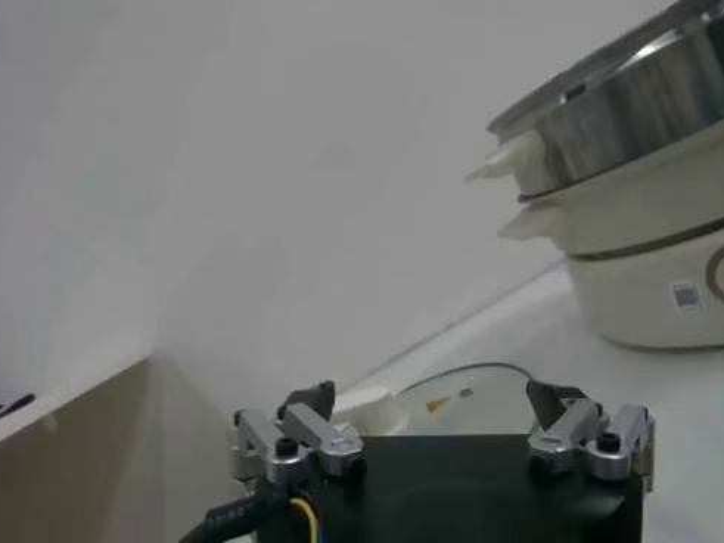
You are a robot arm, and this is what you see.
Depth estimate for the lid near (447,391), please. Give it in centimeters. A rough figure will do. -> 52 cm or so.
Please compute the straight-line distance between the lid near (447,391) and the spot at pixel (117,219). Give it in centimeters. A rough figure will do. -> About 53 cm.
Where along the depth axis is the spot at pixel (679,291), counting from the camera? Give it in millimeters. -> About 301 mm from the camera.
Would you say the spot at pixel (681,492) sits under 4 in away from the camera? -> no
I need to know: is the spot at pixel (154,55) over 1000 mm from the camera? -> no
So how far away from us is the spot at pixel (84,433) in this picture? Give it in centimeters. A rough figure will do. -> Roughly 75 cm.
